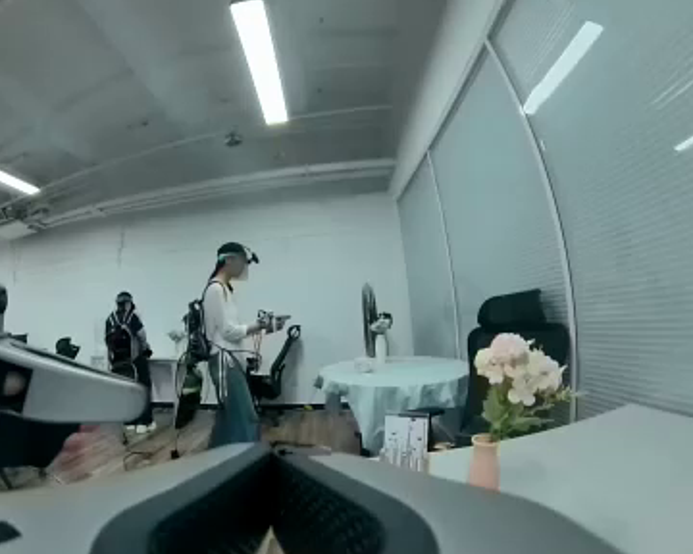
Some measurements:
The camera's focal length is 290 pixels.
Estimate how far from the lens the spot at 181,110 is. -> 2.78 meters
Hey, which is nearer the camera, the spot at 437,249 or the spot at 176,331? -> the spot at 437,249
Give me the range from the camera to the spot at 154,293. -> 3.33 meters
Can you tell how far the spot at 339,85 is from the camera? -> 2.82 meters
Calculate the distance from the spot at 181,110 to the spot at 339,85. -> 1.82 meters
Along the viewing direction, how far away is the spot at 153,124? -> 2.81 meters
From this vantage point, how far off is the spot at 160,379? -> 3.13 meters
